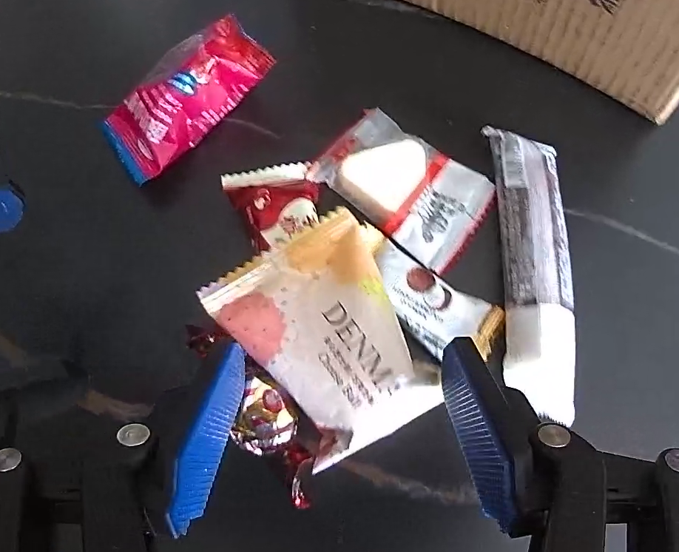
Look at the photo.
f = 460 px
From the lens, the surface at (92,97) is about 0.196 m away.
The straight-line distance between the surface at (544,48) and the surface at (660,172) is 0.081 m.
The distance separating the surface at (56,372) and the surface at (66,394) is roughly 0.007 m.
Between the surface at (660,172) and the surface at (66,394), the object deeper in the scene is the surface at (660,172).
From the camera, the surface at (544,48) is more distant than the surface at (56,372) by 0.094 m.
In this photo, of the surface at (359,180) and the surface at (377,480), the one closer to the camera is the surface at (377,480).
